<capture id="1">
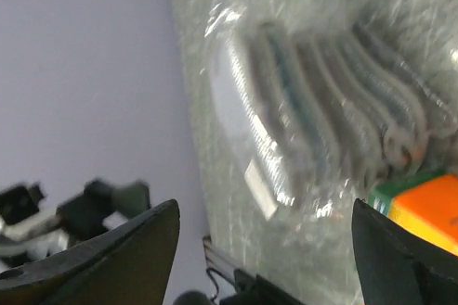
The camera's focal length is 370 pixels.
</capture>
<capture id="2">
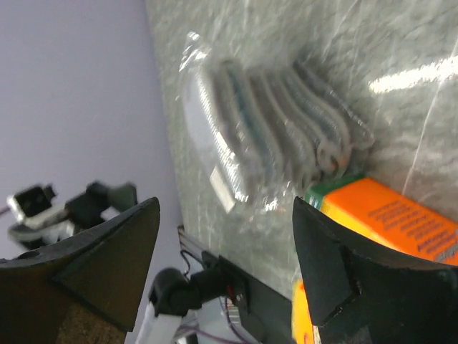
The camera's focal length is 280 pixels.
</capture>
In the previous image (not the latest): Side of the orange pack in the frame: right.
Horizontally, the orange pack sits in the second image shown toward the right.
